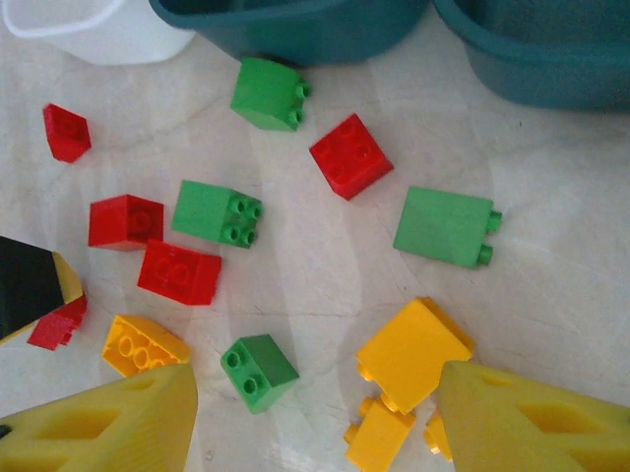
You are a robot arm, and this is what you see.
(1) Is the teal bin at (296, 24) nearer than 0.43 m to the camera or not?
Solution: yes
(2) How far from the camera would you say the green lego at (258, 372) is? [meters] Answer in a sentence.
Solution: The scene depth at the green lego at (258, 372) is 0.194 m.
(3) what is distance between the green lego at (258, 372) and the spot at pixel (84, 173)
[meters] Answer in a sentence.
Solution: The vector from the green lego at (258, 372) to the spot at pixel (84, 173) has a length of 0.247 m.
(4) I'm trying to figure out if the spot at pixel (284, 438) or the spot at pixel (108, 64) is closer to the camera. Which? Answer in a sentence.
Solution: The spot at pixel (284, 438) and the spot at pixel (108, 64) differ in depth, and the closer of them is the spot at pixel (284, 438).
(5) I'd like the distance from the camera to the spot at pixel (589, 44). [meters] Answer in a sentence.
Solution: The scene depth at the spot at pixel (589, 44) is 0.172 m.
